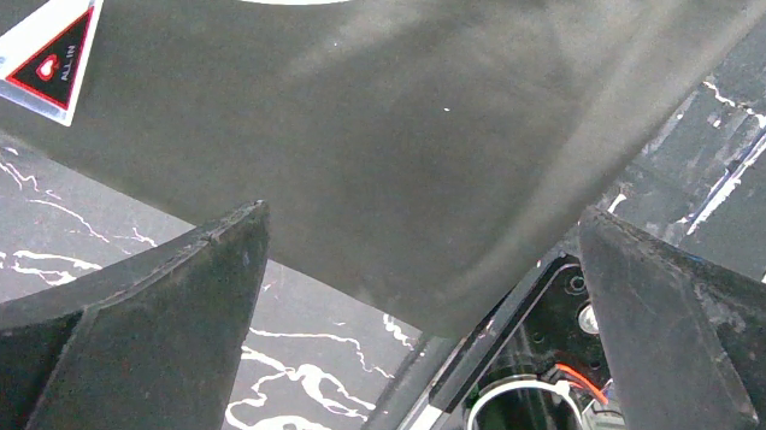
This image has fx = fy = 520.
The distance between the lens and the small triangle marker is 202 millimeters.
